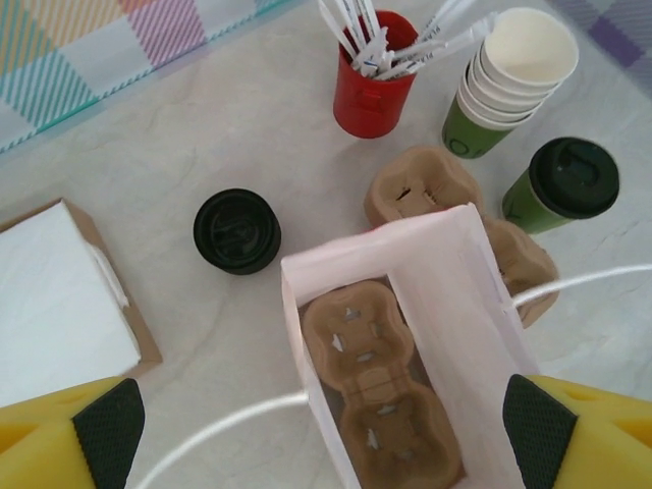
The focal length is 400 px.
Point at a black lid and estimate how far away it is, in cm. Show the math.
Location: (236, 224)
Endpoints: (207, 201), (269, 263)
Span in pixels = √((269 - 207)² + (263 - 201)²) = 88 px
True span ≈ 9.5 cm
Distance = focal length × true span / span in pixels = 400 × 9.5 / 88 = 43.2 cm
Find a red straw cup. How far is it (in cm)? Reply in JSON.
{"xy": [368, 106], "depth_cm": 46.1}
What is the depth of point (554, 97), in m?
0.559
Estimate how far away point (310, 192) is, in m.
0.506
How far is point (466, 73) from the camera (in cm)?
41.2
